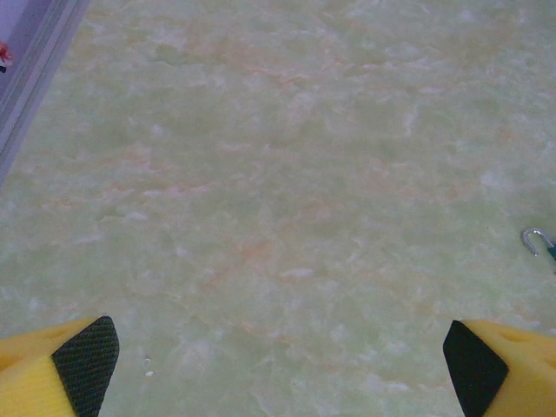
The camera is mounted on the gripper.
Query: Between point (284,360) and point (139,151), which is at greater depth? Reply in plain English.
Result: I'd go with point (139,151).
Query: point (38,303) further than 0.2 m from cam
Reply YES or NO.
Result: YES
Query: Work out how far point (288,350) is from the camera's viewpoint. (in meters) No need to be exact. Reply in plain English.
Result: 0.29 m, roughly.
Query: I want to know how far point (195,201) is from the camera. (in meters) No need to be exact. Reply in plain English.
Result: Its depth is about 0.33 m.
